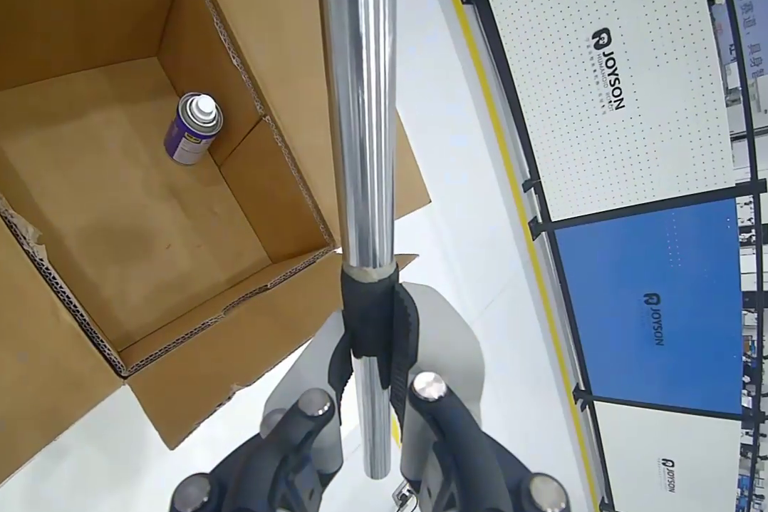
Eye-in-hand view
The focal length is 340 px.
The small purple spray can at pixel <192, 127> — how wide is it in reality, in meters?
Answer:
Roughly 0.045m.
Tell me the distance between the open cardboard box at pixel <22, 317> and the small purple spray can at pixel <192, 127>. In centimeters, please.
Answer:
It's about 23.3cm.
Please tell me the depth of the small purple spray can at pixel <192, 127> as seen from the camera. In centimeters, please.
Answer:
34.6cm, roughly.
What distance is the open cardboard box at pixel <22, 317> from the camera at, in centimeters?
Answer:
Its depth is about 21.9cm.
